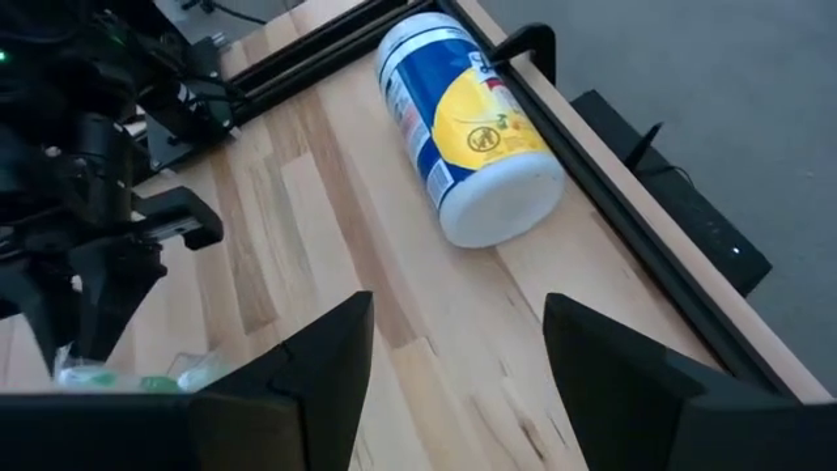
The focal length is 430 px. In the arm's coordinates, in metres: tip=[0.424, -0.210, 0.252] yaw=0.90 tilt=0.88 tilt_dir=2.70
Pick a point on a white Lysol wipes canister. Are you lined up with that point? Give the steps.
White Lysol wipes canister: pixel (487, 165)
Spot straight below the gripper: (523, 414)
Offset right in the image ≈ -0.003 m
Offset up in the image ≈ 0.156 m
Image right, in the arm's axes = (cos(yaw), sin(yaw)) = (cos(0.90), sin(0.90)) = (0.622, 0.783)
Image up, in the arm's axes = (-sin(yaw), cos(yaw)) = (-0.783, 0.622)
Move = offset right · image right + offset up · image up = -0.003 · (0.622, 0.783) + 0.156 · (-0.783, 0.622) = (-0.124, 0.095) m
Target = tip + move = (0.424, -0.210) + (-0.124, 0.095) = (0.300, -0.115) m
Distance to move = √((-0.124)² + 0.095²) = 0.156 m
Lined up (within 0.02 m)? 0.156 ≥ 0.02, so no
